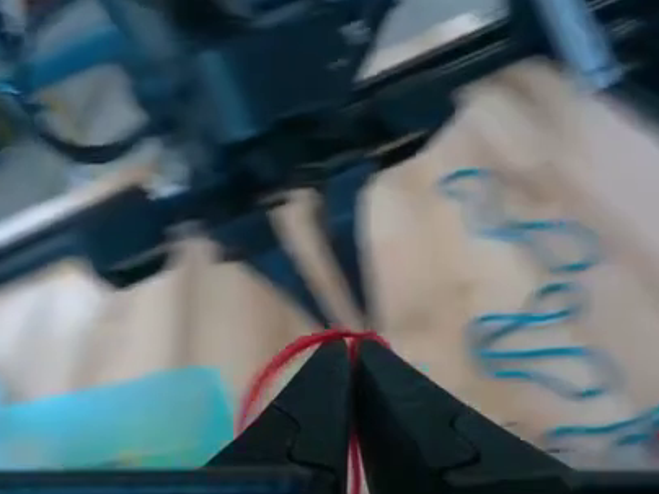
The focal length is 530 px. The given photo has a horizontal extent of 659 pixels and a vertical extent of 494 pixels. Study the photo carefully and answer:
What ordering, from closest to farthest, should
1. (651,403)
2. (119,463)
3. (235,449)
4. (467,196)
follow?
(235,449)
(651,403)
(119,463)
(467,196)

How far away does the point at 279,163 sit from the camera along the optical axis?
23.8 centimetres

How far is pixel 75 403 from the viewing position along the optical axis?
0.317m

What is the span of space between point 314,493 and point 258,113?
175mm

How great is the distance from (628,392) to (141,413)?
276mm

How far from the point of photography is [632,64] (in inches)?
18.33

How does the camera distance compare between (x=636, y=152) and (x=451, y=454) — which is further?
(x=636, y=152)

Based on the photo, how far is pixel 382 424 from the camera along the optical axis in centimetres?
8.0

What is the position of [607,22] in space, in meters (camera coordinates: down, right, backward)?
(-0.192, 0.236, -0.467)

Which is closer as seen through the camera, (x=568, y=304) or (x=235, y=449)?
(x=235, y=449)

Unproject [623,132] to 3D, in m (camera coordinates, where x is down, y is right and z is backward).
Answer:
(-0.088, 0.227, -0.422)

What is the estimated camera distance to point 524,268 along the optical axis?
35.6 cm

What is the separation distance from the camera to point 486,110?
1.681 ft

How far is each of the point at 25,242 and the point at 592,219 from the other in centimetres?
61.9

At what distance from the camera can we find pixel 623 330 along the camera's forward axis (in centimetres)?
29.9

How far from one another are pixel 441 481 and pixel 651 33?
1.671 feet

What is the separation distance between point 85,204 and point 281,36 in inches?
21.75

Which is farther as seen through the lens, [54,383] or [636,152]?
[54,383]

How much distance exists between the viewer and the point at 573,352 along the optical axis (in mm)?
299

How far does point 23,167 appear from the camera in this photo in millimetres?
3310

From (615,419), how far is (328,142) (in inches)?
7.72

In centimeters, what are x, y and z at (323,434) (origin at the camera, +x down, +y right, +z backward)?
(2.3, -0.1, -6.5)

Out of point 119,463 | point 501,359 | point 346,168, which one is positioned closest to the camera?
point 346,168
